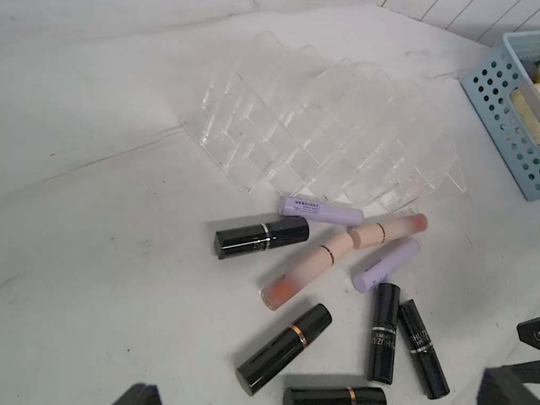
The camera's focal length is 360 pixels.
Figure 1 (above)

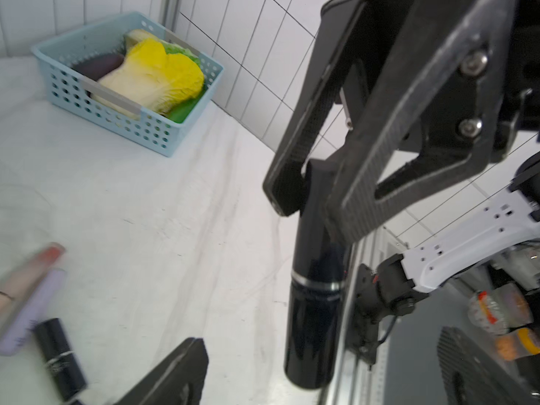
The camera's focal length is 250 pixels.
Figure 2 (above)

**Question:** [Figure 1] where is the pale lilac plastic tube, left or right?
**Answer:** Right.

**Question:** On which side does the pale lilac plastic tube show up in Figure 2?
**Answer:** Left.

